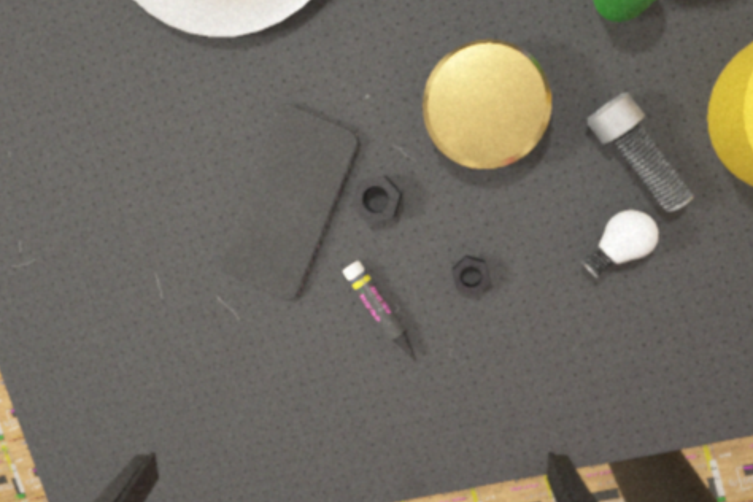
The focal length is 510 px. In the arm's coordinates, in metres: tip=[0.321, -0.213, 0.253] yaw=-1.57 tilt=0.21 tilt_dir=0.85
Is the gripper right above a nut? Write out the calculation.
Nut: at (471, 286)
Spot straight below the gripper: (439, 256)
Offset right in the picture ~ 0.025 m
Offset up in the picture ~ -0.020 m
Picture right, in the arm's axes = (cos(yaw), sin(yaw)) = (cos(-1.57), sin(-1.57)) = (0.001, -1.000)
Picture up, in the arm's axes = (-sin(yaw), cos(yaw)) = (1.000, 0.001)
Move = offset right * picture right + offset up * picture up = 0.025 * (0.001, -1.000) + (-0.020) * (1.000, 0.001) = (-0.020, -0.025) m
New position = tip + move = (0.321, -0.213) + (-0.020, -0.025) = (0.301, -0.238) m
Length of the move = sqrt((-0.020)**2 + (-0.025)**2) = 0.032 m
Lined up (within 0.02 m)? 0.032 >= 0.02, so no
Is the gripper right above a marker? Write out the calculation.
Marker: at (378, 307)
Spot straight below the gripper: (439, 256)
Offset right in the picture ~ -0.045 m
Offset up in the picture ~ -0.038 m
Picture right, in the arm's axes = (cos(yaw), sin(yaw)) = (cos(-1.57), sin(-1.57)) = (0.001, -1.000)
Picture up, in the arm's axes = (-sin(yaw), cos(yaw)) = (1.000, 0.001)
Move = offset right * picture right + offset up * picture up = -0.045 * (0.001, -1.000) + (-0.038) * (1.000, 0.001) = (-0.038, 0.045) m
New position = tip + move = (0.321, -0.213) + (-0.038, 0.045) = (0.283, -0.168) m
Length of the move = sqrt((-0.038)**2 + 0.045**2) = 0.059 m
Lined up (within 0.02 m)? 0.059 >= 0.02, so no
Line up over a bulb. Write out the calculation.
Bulb: at (623, 240)
Spot straight below the gripper: (439, 256)
Offset right in the picture ~ 0.125 m
Offset up in the picture ~ 0.020 m
Picture right, in the arm's axes = (cos(yaw), sin(yaw)) = (cos(-1.57), sin(-1.57)) = (0.001, -1.000)
Picture up, in the arm's axes = (-sin(yaw), cos(yaw)) = (1.000, 0.001)
Move = offset right * picture right + offset up * picture up = 0.125 * (0.001, -1.000) + 0.020 * (1.000, 0.001) = (0.020, -0.125) m
New position = tip + move = (0.321, -0.213) + (0.020, -0.125) = (0.341, -0.338) m
Length of the move = sqrt(0.020**2 + (-0.125)**2) = 0.127 m
Lined up before moving (within 0.02 m)? 0.127 >= 0.02, so no
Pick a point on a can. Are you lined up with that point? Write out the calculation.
Can: at (486, 104)
Spot straight below the gripper: (439, 256)
Offset right in the picture ~ 0.033 m
Offset up in the picture ~ 0.110 m
Picture right, in the arm's axes = (cos(yaw), sin(yaw)) = (cos(-1.57), sin(-1.57)) = (0.001, -1.000)
Picture up, in the arm's axes = (-sin(yaw), cos(yaw)) = (1.000, 0.001)
Move = offset right * picture right + offset up * picture up = 0.033 * (0.001, -1.000) + 0.110 * (1.000, 0.001) = (0.110, -0.033) m
New position = tip + move = (0.321, -0.213) + (0.110, -0.033) = (0.431, -0.246) m
Length of the move = sqrt(0.110**2 + (-0.033)**2) = 0.115 m
Lined up (within 0.02 m)? 0.115 >= 0.02, so no
